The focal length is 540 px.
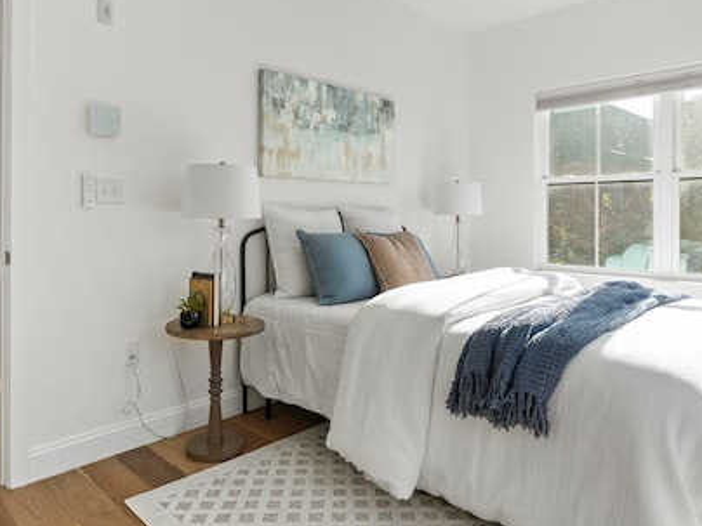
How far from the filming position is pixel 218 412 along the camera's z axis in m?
2.50

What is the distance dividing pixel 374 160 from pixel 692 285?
2.29 metres

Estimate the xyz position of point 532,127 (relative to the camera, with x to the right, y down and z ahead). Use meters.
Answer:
(1.46, -1.11, 4.38)

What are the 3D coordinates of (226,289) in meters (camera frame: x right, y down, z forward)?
(-0.60, 0.12, 2.56)

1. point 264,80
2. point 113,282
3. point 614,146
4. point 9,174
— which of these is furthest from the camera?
point 614,146

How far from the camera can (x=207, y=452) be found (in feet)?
8.05

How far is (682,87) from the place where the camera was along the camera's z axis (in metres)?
3.69

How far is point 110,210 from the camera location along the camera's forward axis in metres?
2.38

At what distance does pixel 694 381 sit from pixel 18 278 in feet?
7.71

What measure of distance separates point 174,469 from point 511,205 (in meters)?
3.35

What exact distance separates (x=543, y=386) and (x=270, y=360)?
1.49 metres

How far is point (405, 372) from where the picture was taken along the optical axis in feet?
6.86

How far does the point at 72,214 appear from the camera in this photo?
88.6 inches

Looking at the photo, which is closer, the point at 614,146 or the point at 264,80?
the point at 264,80

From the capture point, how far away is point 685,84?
145 inches

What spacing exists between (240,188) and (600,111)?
3.06 meters

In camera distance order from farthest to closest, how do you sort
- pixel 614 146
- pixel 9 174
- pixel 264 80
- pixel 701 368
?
pixel 614 146, pixel 264 80, pixel 9 174, pixel 701 368

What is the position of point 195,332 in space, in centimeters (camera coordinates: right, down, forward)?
(-67, 29, 229)

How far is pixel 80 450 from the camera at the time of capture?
235cm

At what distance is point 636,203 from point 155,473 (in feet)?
11.8

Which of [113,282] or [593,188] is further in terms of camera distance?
[593,188]

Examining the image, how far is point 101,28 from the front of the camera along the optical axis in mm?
2280

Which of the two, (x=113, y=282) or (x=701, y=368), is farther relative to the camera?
(x=113, y=282)
